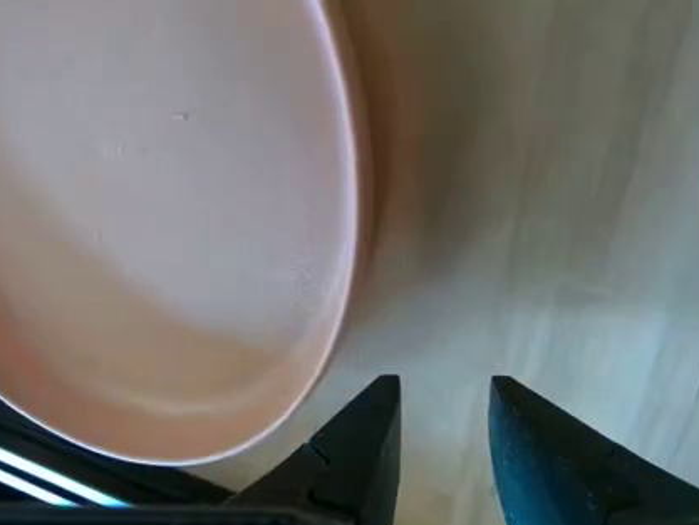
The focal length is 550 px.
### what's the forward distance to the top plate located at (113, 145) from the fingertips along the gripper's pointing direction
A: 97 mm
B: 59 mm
B

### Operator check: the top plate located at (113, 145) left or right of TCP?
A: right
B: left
B

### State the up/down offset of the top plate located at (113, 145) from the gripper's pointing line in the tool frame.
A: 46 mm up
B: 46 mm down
A

